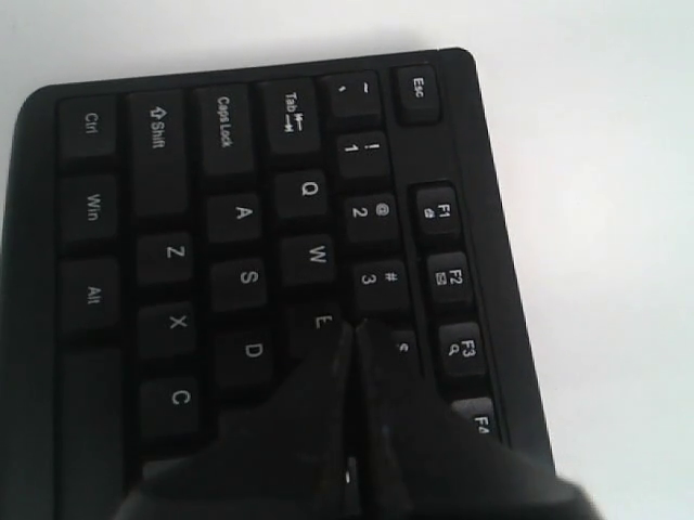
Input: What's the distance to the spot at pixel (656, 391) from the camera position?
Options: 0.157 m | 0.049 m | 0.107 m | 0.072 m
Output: 0.157 m
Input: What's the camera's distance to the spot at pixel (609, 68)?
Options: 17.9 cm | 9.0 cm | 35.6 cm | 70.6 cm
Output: 17.9 cm
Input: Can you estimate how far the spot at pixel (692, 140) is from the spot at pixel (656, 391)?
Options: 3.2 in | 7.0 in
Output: 3.2 in
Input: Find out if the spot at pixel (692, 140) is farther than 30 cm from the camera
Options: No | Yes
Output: No
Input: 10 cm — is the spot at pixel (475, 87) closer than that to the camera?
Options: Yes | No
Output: No
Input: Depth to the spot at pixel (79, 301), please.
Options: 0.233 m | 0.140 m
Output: 0.140 m
